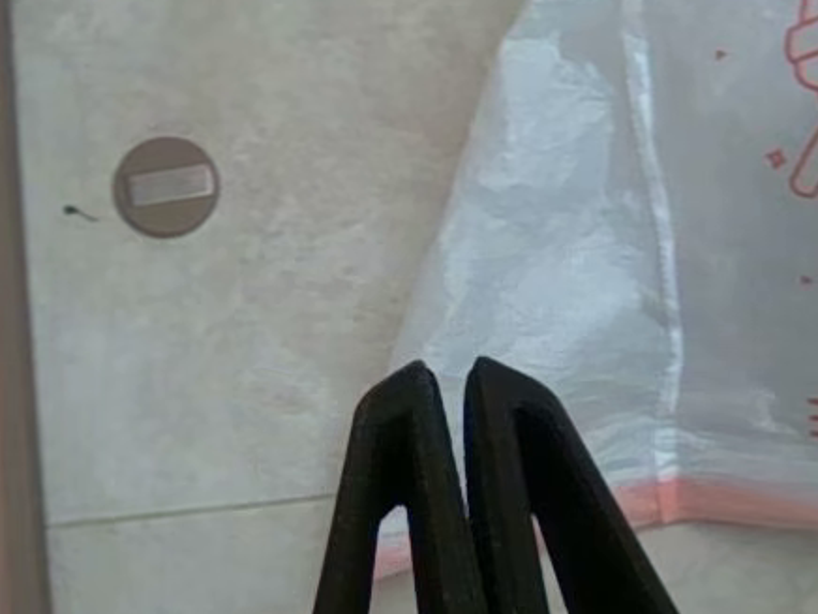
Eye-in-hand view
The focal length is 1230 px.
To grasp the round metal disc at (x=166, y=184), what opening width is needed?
~5.9 centimeters
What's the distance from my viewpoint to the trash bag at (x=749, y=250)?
~57.6 centimeters
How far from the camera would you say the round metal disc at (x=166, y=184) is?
~69.7 centimeters
